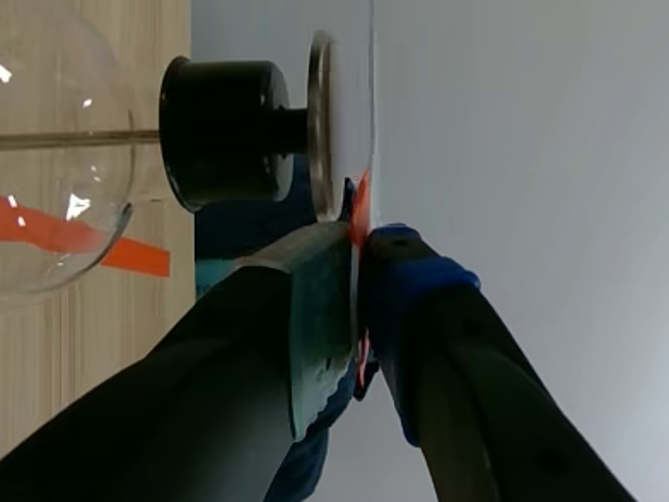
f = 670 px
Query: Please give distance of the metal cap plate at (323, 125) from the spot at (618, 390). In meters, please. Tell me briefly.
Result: Looks like 1.42 m.
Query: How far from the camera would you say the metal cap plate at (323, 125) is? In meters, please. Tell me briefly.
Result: 0.16 m, roughly.
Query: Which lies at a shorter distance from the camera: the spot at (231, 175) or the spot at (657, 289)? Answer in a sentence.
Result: The spot at (231, 175) is closest.
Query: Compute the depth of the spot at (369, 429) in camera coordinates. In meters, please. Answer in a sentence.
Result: The spot at (369, 429) sits about 1.55 m away.
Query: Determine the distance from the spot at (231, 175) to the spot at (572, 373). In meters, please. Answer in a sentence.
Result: It comes to 1.35 m.
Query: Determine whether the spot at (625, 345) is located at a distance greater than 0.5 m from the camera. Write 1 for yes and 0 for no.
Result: 1
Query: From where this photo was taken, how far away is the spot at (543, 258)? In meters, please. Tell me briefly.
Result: Maybe 1.19 m.
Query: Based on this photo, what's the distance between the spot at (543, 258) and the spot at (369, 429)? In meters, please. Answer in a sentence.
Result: They're about 0.61 m apart.
